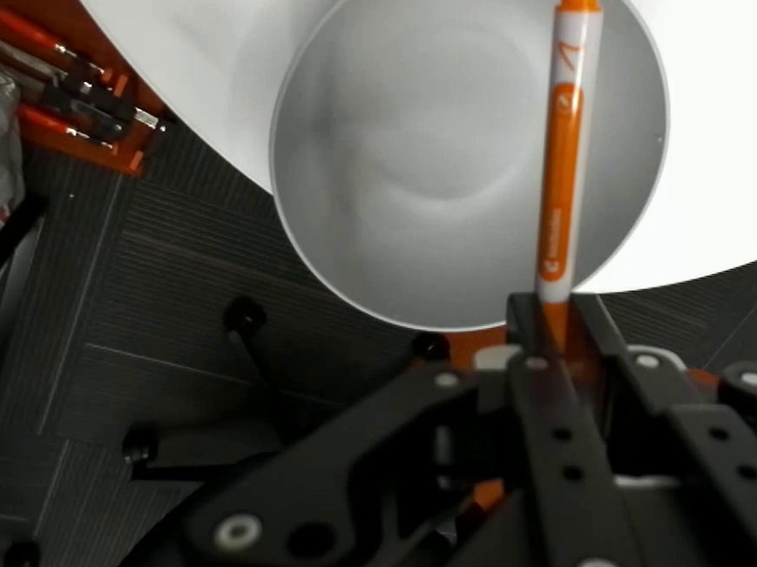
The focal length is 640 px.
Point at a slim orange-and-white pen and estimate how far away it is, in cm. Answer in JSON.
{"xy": [576, 43], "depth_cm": 13.8}
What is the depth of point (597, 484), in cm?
8.7
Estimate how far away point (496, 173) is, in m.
0.339
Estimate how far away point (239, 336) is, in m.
1.204
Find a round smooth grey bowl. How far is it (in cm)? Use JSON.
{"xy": [406, 156], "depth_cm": 32.6}
